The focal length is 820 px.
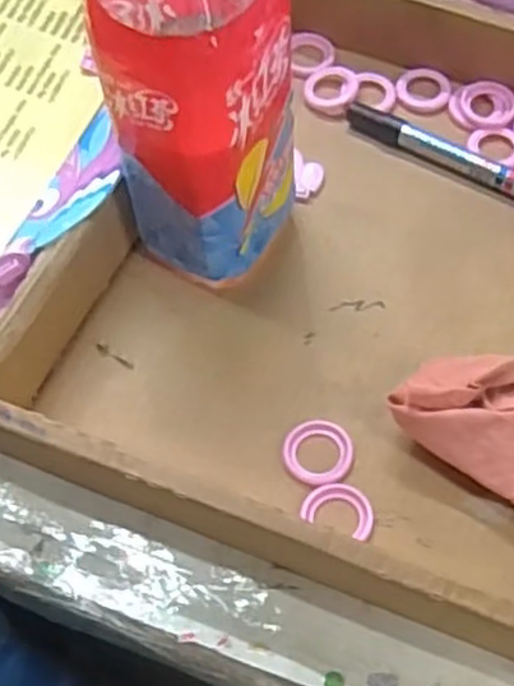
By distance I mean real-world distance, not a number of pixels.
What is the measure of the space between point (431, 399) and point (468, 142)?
0.221 metres

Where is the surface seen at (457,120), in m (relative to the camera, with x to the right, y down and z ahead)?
(0.135, -0.147, 0.565)

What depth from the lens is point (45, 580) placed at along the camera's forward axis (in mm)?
421

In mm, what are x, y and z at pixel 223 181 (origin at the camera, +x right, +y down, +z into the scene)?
(-15, -80, 437)

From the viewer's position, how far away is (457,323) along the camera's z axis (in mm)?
485

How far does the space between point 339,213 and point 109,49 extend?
0.605ft

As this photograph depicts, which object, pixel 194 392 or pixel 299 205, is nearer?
pixel 194 392

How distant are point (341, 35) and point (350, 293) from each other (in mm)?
202

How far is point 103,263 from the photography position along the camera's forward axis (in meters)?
0.502

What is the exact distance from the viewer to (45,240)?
1.565 ft

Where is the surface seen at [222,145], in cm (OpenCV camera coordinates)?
(-1.5, -9.2, 41.6)

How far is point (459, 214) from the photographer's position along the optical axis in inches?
20.54

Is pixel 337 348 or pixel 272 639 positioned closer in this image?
pixel 272 639

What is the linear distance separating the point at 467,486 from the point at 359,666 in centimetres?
11.1

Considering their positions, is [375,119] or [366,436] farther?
[375,119]

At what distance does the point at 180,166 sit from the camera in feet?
1.408

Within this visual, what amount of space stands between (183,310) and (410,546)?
0.639 feet

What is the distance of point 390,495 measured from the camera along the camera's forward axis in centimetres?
42.8

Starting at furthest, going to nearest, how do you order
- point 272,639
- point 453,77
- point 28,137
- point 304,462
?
point 453,77, point 28,137, point 304,462, point 272,639

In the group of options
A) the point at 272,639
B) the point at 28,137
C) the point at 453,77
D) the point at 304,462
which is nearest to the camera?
the point at 272,639

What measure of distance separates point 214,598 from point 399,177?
0.291m

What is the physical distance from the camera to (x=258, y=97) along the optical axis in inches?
16.49

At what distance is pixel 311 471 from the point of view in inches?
17.14
